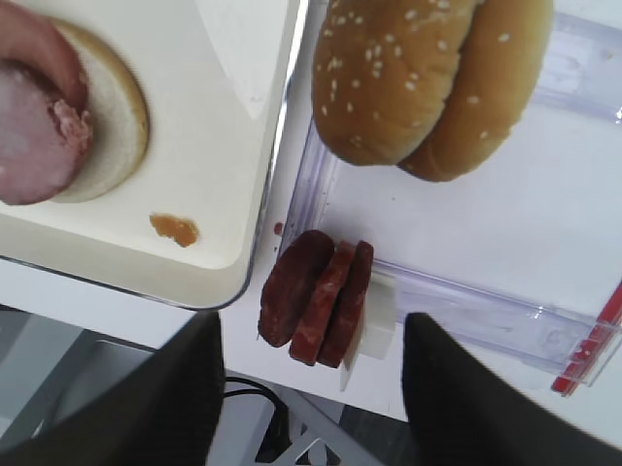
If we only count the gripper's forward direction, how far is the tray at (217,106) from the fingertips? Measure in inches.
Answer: about 5.0 in
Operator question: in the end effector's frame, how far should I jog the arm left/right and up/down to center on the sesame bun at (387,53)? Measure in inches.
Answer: 0.7 in right; 2.7 in up
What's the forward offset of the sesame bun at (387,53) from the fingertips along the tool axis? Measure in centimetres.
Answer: about 2.8 cm
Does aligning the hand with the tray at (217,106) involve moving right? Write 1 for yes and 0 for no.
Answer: 0
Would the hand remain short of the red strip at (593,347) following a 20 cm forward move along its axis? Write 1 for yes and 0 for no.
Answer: 0
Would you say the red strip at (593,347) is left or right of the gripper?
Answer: right
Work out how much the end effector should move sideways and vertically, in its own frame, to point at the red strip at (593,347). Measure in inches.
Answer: 5.9 in right; 3.3 in down
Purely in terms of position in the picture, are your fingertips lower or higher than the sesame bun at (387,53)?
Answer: lower
